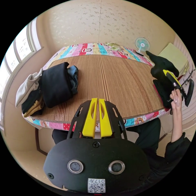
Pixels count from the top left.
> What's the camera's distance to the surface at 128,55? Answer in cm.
73.6
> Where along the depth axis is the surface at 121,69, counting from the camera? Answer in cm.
51.1
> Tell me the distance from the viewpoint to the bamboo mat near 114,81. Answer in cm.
42.9
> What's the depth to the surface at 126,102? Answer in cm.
35.7
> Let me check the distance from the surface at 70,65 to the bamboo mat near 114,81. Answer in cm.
49.1
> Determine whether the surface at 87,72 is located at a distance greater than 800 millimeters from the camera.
No
